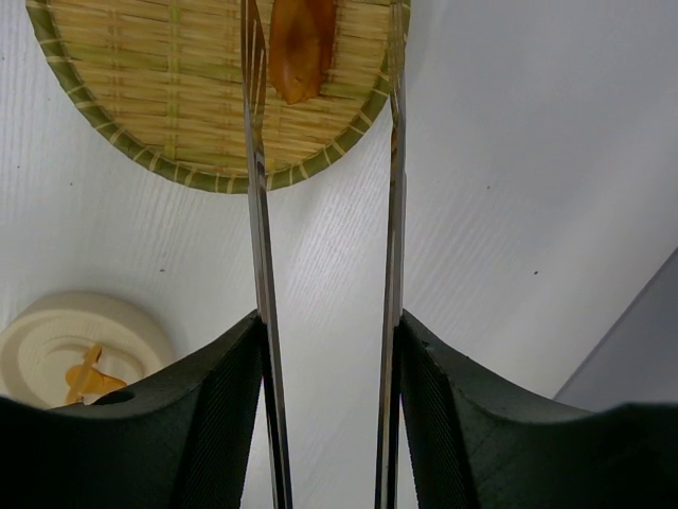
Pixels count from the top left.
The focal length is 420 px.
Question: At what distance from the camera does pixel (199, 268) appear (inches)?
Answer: 10.8 in

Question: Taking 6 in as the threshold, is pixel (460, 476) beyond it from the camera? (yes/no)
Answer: No

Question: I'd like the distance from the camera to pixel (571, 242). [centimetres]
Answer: 28.2 cm

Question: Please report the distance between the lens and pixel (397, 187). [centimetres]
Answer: 25.8 cm

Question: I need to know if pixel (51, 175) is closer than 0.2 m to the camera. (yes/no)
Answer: No

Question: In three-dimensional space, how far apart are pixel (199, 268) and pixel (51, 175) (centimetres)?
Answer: 10.1 cm

